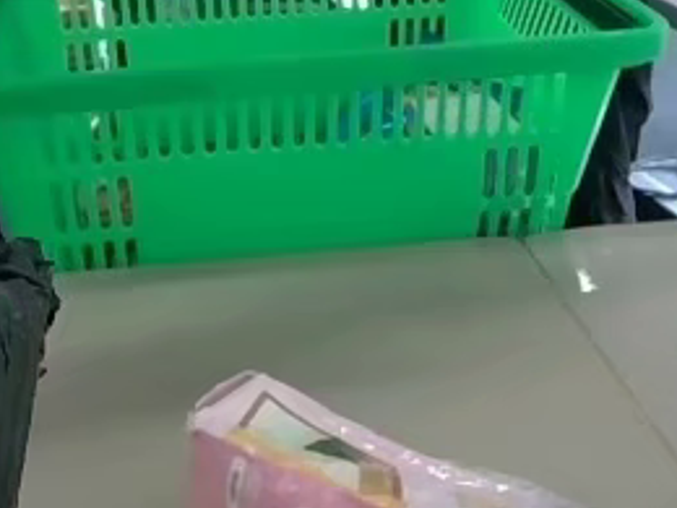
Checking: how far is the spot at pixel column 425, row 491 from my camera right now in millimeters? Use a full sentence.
The camera is separated from the spot at pixel column 425, row 491 by 347 mm.
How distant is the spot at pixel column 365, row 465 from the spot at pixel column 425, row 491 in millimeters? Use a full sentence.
The real-world distance between the spot at pixel column 425, row 491 and the spot at pixel column 365, row 465 is approximately 23 mm.
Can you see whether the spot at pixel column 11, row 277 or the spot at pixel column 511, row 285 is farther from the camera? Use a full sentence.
Of the spot at pixel column 11, row 277 and the spot at pixel column 511, row 285, the more distant from the viewpoint is the spot at pixel column 511, row 285.
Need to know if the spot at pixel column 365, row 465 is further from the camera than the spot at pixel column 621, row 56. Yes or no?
no
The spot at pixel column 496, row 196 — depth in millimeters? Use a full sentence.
From the lens, the spot at pixel column 496, row 196 is about 622 mm away.
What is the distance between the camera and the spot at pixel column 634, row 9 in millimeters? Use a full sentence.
The spot at pixel column 634, row 9 is at a depth of 600 mm.
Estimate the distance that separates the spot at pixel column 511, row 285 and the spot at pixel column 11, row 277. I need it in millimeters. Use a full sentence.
Measured in 3D, the distance from the spot at pixel column 511, row 285 to the spot at pixel column 11, row 277 is 493 mm.
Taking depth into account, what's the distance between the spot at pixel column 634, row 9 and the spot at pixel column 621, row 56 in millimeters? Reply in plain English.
Straight-line distance, the spot at pixel column 634, row 9 to the spot at pixel column 621, row 56: 39 mm.
